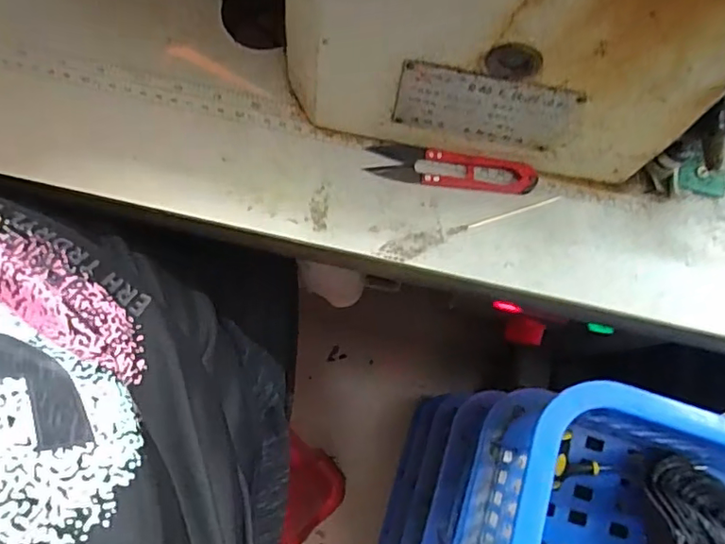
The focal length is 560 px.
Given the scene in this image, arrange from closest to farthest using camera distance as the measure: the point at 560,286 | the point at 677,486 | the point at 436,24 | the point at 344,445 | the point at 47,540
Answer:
the point at 47,540 < the point at 436,24 < the point at 560,286 < the point at 677,486 < the point at 344,445

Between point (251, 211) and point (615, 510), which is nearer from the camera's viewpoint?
point (251, 211)

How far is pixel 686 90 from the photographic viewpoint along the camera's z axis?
245 mm

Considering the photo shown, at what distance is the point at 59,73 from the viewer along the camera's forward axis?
351 mm

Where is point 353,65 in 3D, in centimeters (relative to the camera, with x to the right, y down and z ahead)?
(-0.4, -10.1, 27.5)

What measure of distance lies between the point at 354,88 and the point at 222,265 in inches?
6.34

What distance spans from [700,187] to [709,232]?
0.029 meters

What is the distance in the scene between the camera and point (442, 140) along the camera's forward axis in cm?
33.3

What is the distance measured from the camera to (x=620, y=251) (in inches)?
13.29

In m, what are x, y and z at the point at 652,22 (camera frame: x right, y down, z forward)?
(0.111, -0.095, 0.213)

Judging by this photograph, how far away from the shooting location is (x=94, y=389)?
18.5 cm

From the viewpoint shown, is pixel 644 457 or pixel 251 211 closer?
pixel 251 211

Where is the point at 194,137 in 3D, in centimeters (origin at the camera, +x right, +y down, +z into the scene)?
(-10.4, -8.3, 34.7)

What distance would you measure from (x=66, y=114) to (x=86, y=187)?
54 millimetres

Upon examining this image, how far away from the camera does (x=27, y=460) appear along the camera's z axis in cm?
16.1

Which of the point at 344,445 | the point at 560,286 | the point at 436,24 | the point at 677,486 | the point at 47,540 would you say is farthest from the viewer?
the point at 344,445

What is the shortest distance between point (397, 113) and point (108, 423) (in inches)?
8.48

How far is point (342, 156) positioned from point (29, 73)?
20.4cm

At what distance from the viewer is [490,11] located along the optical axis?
22.4 cm

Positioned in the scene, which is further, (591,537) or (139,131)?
(591,537)

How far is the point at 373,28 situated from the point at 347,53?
22 mm

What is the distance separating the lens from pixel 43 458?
164mm

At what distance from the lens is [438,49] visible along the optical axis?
9.93 inches
